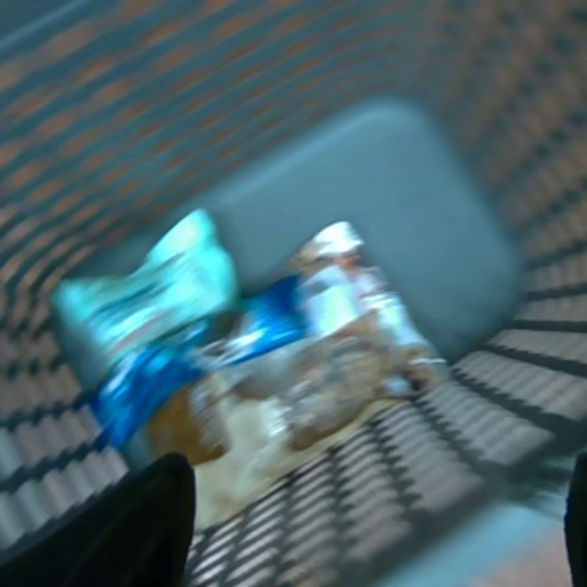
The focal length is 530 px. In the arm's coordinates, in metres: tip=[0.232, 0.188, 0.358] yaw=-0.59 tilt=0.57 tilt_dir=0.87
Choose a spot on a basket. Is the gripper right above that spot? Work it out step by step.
Basket: pixel (511, 131)
Spot straight below the gripper: (343, 382)
Error right in the picture ≈ 0.108 m
Error up in the picture ≈ 0.172 m
Picture right, in the arm's axes = (cos(yaw), sin(yaw)) = (cos(-0.59), sin(-0.59)) = (0.831, -0.556)
Picture up, in the arm's axes = (-sin(yaw), cos(yaw)) = (0.556, 0.831)
Move = error right × picture right + error up × picture up = 0.108 × (0.831, -0.556) + 0.172 × (0.556, 0.831) = (0.185, 0.083) m
New position = tip + move = (0.232, 0.188) + (0.185, 0.083) = (0.417, 0.271) m
Distance to move = √(0.185² + 0.083²) = 0.203 m
Lined up (within 0.02 m)? 0.203 ≥ 0.02, so no
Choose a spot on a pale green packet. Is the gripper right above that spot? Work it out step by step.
Pale green packet: pixel (131, 308)
Spot straight below the gripper: (343, 382)
Error right in the picture ≈ -0.162 m
Error up in the picture ≈ 0.054 m
Picture right, in the arm's axes = (cos(yaw), sin(yaw)) = (cos(-0.59), sin(-0.59)) = (0.831, -0.556)
Picture up, in the arm's axes = (-sin(yaw), cos(yaw)) = (0.556, 0.831)
Move = error right × picture right + error up × picture up = -0.162 × (0.831, -0.556) + 0.054 × (0.556, 0.831) = (-0.105, 0.135) m
New position = tip + move = (0.232, 0.188) + (-0.105, 0.135) = (0.127, 0.323) m
Distance to move = √((-0.105)² + 0.135²) = 0.171 m
Lined up (within 0.02 m)? 0.171 ≥ 0.02, so no
